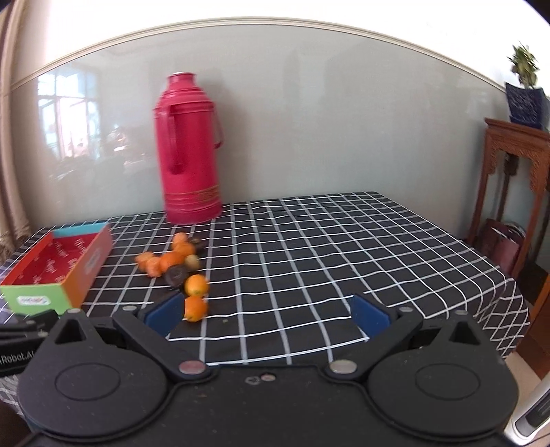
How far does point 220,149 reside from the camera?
66.6cm

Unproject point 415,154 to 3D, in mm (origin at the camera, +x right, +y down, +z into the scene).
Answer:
(518, -277, 766)

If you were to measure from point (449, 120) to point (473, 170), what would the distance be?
28.3 centimetres

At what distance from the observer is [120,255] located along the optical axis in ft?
1.475

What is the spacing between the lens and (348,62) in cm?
61.5

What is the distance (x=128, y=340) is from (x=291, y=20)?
31.75 inches

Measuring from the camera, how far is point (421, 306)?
288 millimetres

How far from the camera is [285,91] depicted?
630 mm

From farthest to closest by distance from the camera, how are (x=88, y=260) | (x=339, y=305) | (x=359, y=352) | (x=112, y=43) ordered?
(x=112, y=43), (x=88, y=260), (x=339, y=305), (x=359, y=352)

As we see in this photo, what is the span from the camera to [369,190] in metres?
0.787

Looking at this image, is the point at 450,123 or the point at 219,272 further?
the point at 450,123

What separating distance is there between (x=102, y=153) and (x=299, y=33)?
663 mm

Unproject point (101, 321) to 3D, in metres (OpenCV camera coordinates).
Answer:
(-0.060, 0.032, 0.074)

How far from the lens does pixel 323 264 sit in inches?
16.08

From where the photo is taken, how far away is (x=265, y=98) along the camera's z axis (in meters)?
0.632

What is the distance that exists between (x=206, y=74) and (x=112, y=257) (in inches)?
20.33

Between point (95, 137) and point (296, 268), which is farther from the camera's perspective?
point (95, 137)
